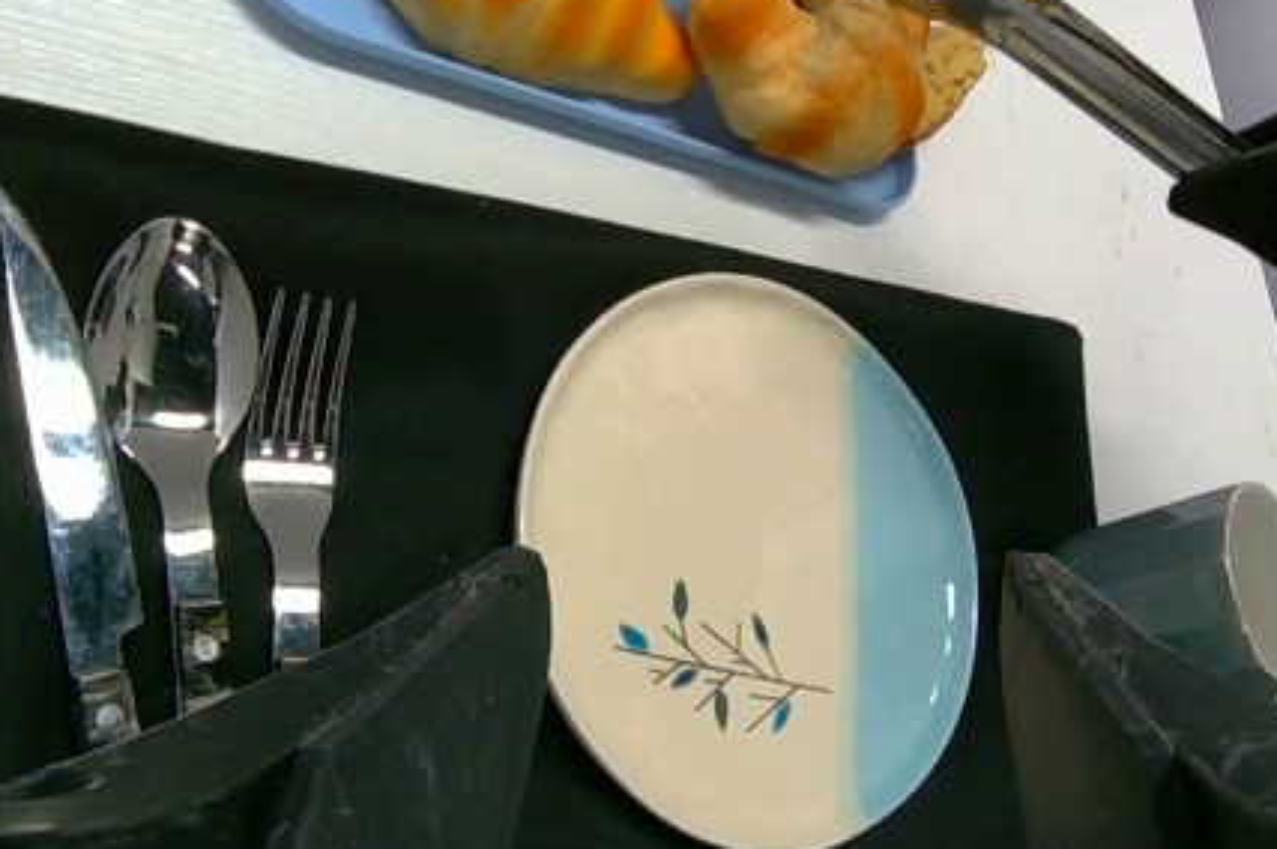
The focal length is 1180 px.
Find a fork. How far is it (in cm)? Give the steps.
Location: (291, 417)
Edge pixels: (272, 634), (310, 293)
Span in the image = √((310 - 272)² + (634 - 293)²) = 343 px
Real span ≈ 9.8 cm
Distance from the camera = focal length · real span / span in the image = 1180 · 9.8 / 343 = 33.7 cm
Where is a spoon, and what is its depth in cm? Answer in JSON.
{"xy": [171, 312], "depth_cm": 29.6}
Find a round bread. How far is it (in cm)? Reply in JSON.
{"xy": [811, 61], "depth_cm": 44.9}
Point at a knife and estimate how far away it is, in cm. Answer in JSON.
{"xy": [94, 569], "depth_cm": 28.0}
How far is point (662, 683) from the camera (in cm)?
38.4
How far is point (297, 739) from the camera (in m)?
0.084
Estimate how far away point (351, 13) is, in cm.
38.5
